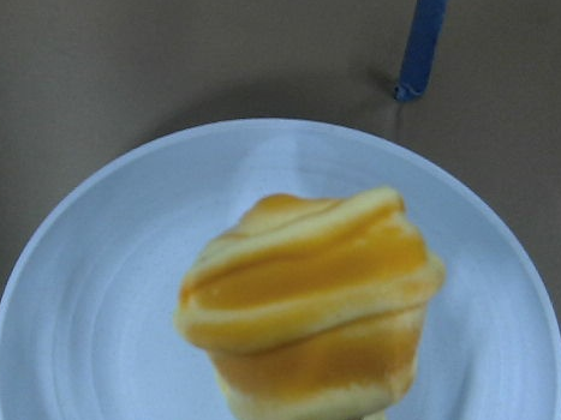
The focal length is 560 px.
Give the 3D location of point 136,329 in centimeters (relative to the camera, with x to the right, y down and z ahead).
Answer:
(-5.6, 4.6, 21.5)

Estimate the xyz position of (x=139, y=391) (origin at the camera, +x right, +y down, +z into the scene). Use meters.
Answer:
(-0.056, 0.073, 0.220)

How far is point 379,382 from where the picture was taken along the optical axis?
0.125 metres

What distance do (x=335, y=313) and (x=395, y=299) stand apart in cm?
1.5

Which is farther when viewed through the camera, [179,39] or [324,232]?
[179,39]

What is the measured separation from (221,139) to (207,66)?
0.034 m

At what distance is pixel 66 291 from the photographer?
203 millimetres

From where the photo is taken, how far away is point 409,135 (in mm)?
200

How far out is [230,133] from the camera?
7.01 inches

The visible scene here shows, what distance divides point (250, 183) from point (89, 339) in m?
0.088

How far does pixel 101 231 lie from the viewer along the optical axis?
19.6cm

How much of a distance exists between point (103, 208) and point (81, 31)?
0.063m

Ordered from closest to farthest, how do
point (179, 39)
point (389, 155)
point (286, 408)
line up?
point (286, 408) → point (389, 155) → point (179, 39)

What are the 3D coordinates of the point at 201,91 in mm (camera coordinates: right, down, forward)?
(-28, -42, 199)

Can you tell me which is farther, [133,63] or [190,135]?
[133,63]

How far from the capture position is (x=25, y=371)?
0.663ft

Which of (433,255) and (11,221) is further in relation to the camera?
(11,221)

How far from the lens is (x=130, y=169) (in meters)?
0.183

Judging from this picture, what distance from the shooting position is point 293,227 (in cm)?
12.7

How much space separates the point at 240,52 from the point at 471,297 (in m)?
0.120

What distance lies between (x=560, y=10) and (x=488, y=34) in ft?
0.080

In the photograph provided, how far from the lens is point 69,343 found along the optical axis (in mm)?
210

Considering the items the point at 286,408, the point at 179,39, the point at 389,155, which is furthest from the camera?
the point at 179,39
